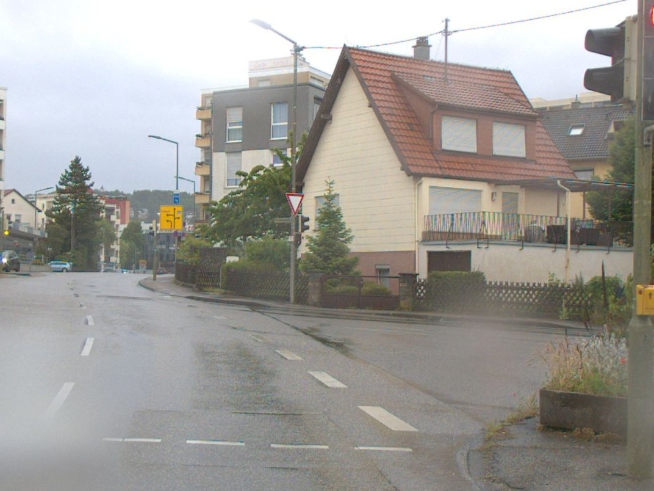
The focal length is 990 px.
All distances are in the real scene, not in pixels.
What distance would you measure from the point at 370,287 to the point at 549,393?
80.6 feet

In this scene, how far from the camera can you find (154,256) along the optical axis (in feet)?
206

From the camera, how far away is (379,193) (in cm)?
3616

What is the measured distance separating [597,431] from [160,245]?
56055mm

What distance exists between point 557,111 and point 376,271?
30.0m

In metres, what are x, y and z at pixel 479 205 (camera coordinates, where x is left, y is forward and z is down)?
(-5.43, 35.84, -1.35)

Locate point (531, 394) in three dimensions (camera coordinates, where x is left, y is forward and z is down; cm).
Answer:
(-200, 990, 140)

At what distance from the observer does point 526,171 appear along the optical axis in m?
37.3

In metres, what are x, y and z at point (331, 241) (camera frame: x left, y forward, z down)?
(-0.15, 33.47, -0.13)

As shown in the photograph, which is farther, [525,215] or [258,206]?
[258,206]

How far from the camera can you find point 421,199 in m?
34.4

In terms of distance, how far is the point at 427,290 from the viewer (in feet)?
99.6

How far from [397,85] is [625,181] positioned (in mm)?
12496

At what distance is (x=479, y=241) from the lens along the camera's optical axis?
31922 millimetres

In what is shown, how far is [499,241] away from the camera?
32.1 m

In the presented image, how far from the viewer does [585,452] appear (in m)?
7.61

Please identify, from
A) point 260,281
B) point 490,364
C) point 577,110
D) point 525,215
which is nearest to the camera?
point 490,364

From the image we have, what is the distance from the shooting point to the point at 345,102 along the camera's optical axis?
3801 cm

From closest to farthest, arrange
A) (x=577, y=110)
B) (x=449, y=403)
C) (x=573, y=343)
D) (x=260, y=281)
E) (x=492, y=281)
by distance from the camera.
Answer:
(x=573, y=343) → (x=449, y=403) → (x=492, y=281) → (x=260, y=281) → (x=577, y=110)

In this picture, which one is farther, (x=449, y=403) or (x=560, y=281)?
(x=560, y=281)

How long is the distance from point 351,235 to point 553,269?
777 centimetres

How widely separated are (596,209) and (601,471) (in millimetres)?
39714

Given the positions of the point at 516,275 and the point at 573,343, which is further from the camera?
the point at 516,275
